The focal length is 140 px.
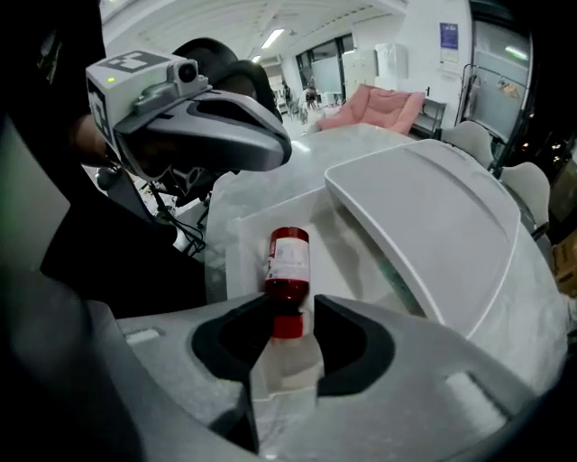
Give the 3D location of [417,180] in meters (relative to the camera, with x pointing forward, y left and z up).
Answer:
(0.203, -0.242, 0.091)

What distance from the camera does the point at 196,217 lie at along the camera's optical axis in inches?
56.39

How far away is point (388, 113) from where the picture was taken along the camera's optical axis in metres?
0.819

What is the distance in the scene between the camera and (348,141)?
38.2 cm

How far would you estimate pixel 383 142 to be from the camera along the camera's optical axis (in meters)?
0.345

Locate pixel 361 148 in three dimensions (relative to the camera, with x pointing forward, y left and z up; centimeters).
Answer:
(34.4, -20.1, 22.9)

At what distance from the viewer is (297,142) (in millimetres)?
442

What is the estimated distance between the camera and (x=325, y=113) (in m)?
3.269

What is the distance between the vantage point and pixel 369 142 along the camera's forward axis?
0.358 metres

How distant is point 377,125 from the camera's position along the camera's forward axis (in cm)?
92.5
